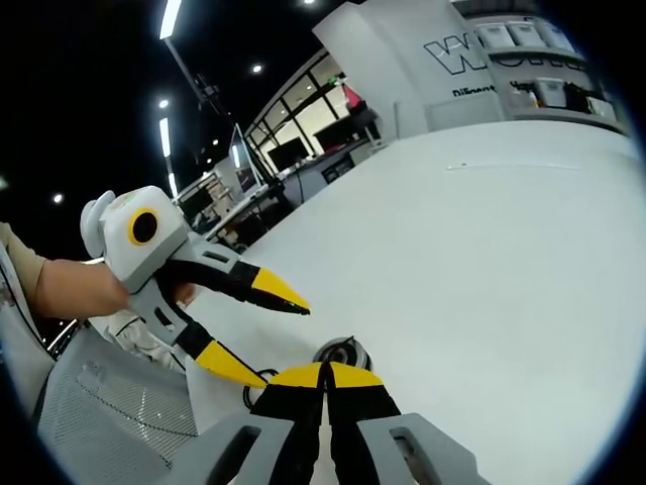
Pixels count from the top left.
the spot at pixel <418, 319> observed depth (centimeters) = 15.2
the spot at pixel <495, 327> distance to camera (centimeters) = 10.8
camera proximity the spot at pixel <234, 337> vs the spot at pixel <496, 309> = spot at pixel <496, 309>
the spot at pixel <446, 205> observed depth (centimeters) = 26.0
the spot at pixel <442, 106> depth from viewpoint (centimeters) = 74.6
